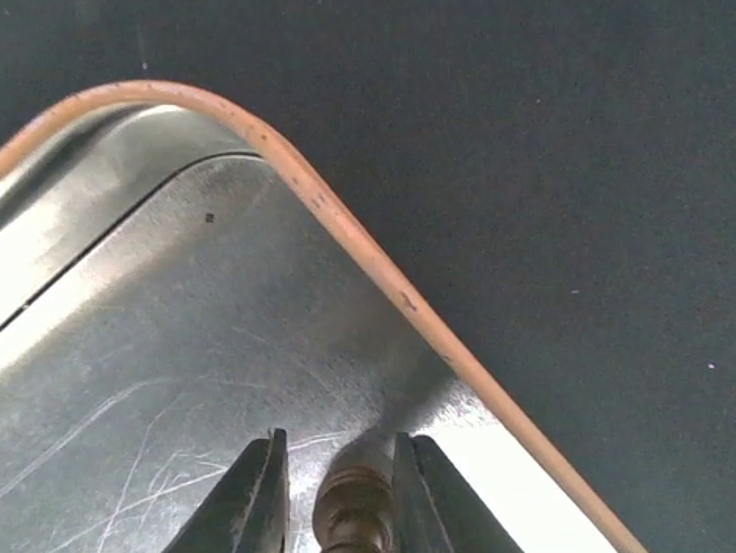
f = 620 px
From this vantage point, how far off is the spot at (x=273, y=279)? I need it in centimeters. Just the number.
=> 11.8
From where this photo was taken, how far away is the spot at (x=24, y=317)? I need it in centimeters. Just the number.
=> 11.6
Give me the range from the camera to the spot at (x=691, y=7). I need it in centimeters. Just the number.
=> 12.2
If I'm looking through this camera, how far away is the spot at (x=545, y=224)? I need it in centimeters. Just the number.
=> 12.3
